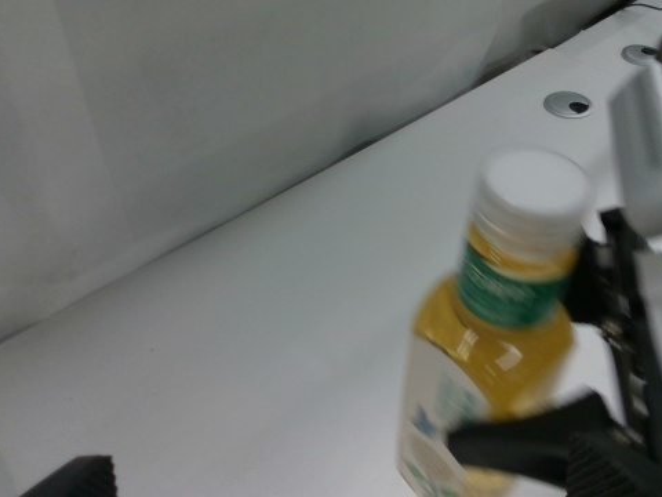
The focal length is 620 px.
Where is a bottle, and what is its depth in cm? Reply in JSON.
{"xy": [494, 325], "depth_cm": 21.6}
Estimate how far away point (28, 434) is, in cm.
42.1
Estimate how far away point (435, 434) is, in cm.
26.0
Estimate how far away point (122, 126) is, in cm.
43.1
